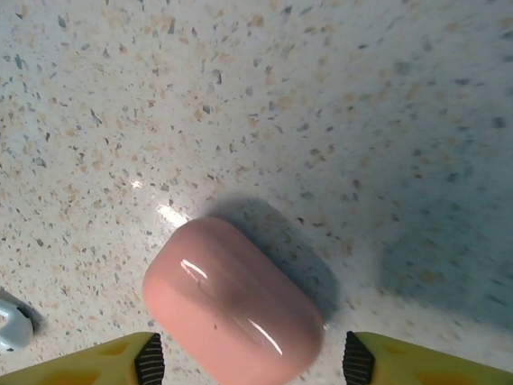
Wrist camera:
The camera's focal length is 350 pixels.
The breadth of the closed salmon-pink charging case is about 5.7 centimetres.
